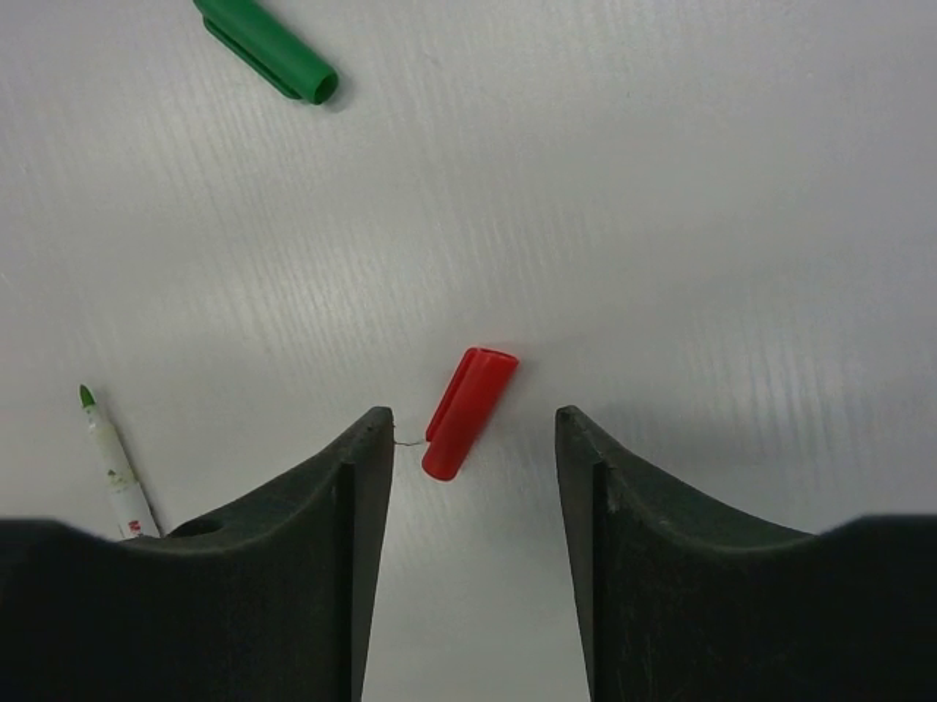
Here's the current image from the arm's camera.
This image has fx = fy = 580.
If this photo were flipped vertically, which side would the green cap at pixel [245, 28] be on, left or right?
=> left
To move the red cap at pixel [479, 380] onto the spot of the green cap at pixel [245, 28] by the shortest path, which way does it go in the image, left or right?
=> left
